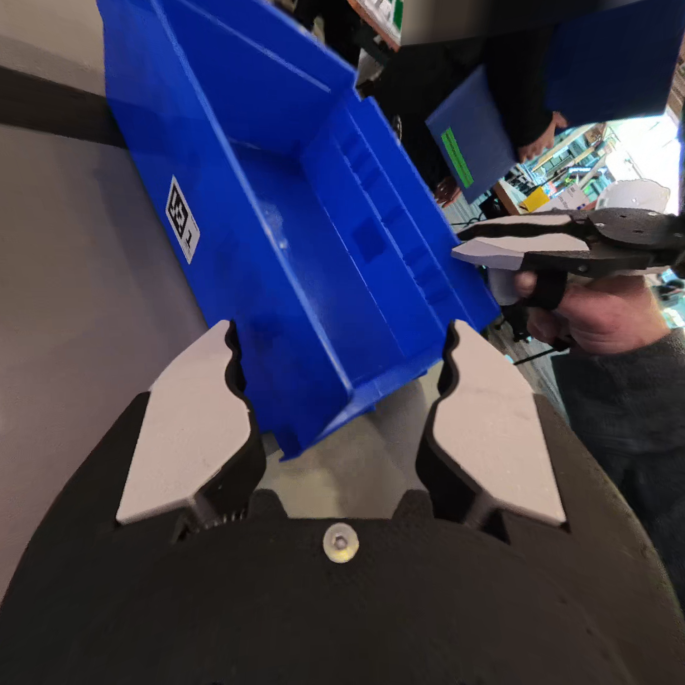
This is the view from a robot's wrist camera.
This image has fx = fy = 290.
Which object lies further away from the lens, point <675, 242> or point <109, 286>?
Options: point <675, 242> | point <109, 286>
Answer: point <675, 242>
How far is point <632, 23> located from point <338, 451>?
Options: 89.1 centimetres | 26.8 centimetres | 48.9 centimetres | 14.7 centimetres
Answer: 89.1 centimetres
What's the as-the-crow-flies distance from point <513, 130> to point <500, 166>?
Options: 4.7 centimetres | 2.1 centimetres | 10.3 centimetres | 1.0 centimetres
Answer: 10.3 centimetres
